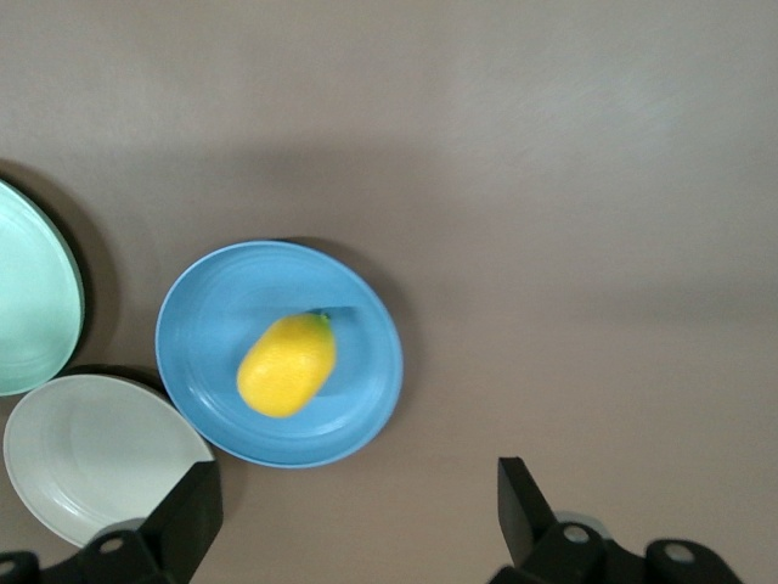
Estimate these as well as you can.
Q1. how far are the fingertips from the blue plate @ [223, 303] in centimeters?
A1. roughly 25.4 cm

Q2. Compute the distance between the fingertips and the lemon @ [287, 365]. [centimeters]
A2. Close to 17.8 cm.

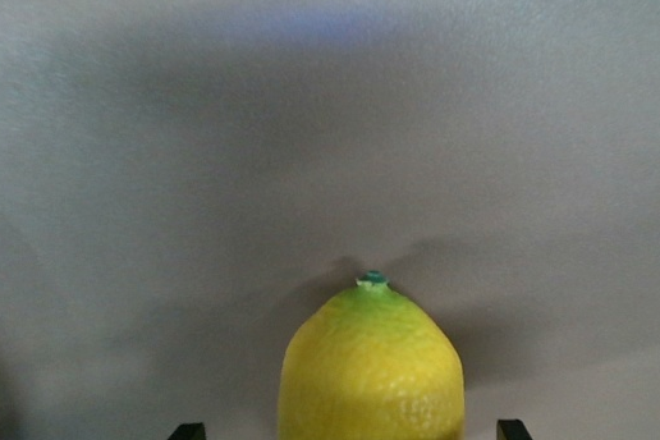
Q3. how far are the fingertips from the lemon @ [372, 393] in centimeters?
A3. roughly 3.8 cm

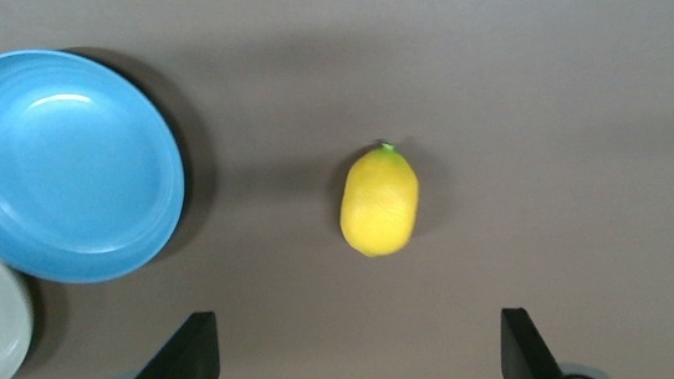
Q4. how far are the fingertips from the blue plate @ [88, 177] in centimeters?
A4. roughly 34.3 cm

